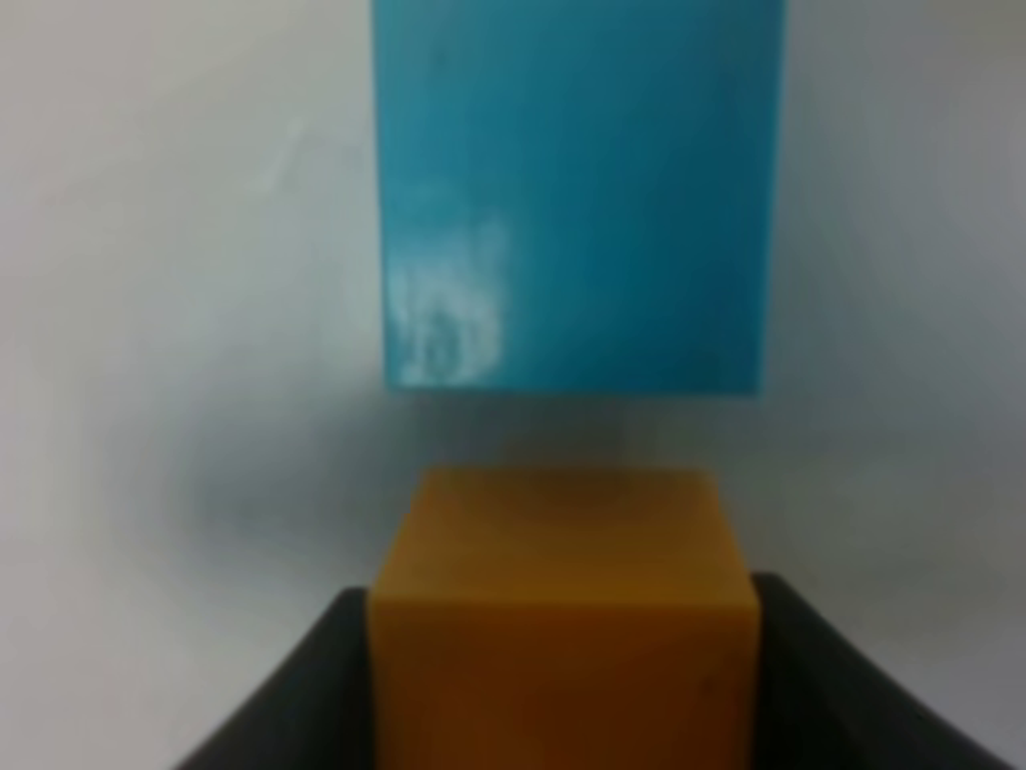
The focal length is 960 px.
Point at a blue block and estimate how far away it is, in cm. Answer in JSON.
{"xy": [574, 148], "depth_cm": 9.9}
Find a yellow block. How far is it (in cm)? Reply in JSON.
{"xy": [565, 618], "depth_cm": 10.1}
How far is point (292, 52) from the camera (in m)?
0.139
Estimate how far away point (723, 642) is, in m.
0.101
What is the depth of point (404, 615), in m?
0.103
